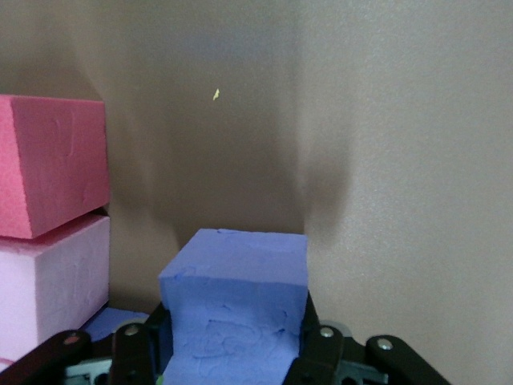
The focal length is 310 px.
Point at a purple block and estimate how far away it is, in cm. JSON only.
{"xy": [234, 288], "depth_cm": 12.1}
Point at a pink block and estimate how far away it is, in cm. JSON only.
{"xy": [54, 176], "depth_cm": 14.3}
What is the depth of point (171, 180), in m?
0.180
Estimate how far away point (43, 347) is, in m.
0.102
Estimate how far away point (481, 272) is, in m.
0.172
